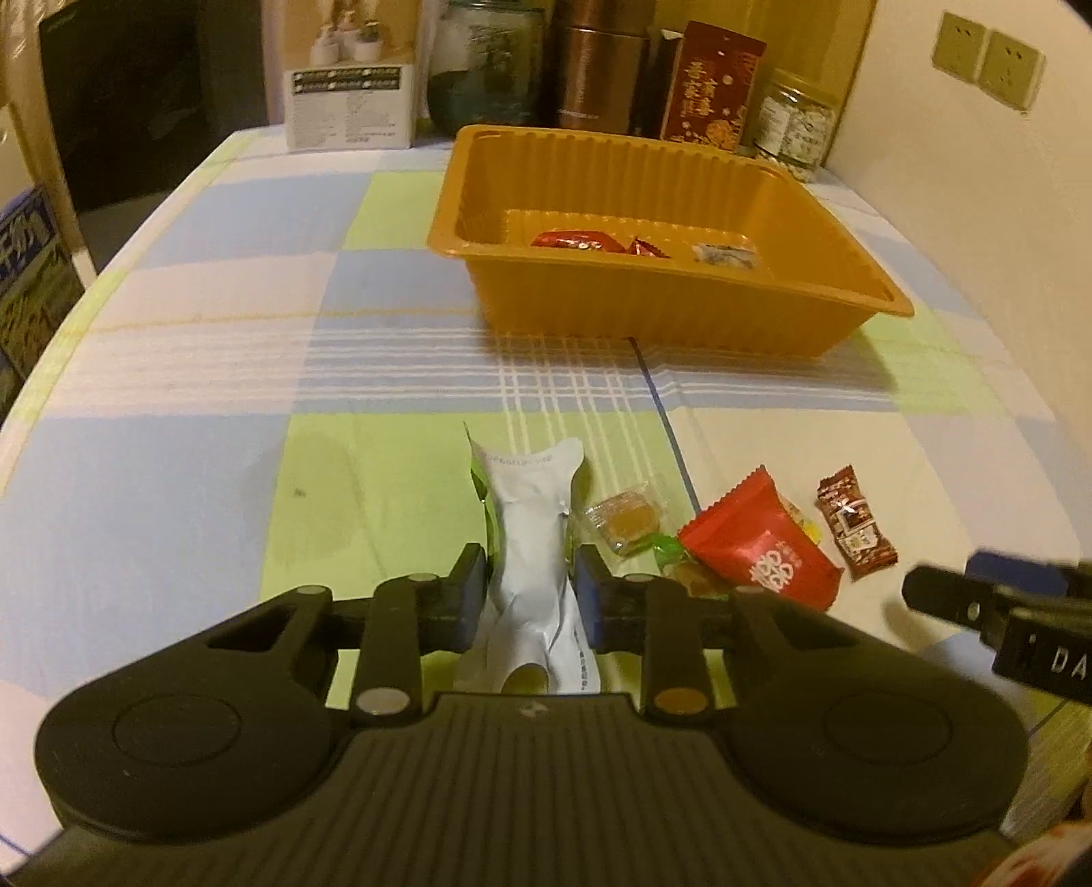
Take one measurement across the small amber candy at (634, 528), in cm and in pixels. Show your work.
Physical size ≈ 2.5 cm
Opposite edges: (613, 496), (648, 549)
Size in pixels = √((648 − 613)² + (549 − 496)²) = 64 px
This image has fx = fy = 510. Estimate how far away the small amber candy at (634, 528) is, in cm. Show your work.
Distance from the camera = focal length × physical size ÷ size in pixels = 510 × 2.5 ÷ 64 = 19.9 cm
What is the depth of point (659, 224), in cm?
38.1
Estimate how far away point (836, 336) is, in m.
0.264
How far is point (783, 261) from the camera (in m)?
0.345
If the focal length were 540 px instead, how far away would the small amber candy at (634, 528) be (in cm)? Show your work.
Distance from the camera = focal length × physical size ÷ size in pixels = 540 × 2.5 ÷ 64 = 21.1 cm
